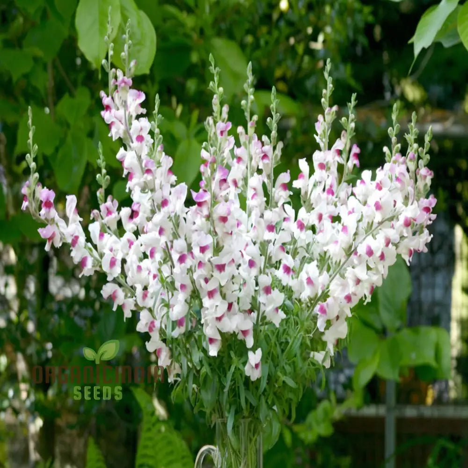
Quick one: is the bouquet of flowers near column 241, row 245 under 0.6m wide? yes
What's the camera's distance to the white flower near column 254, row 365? around 1.27m
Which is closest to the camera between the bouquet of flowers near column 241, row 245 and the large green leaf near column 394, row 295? the bouquet of flowers
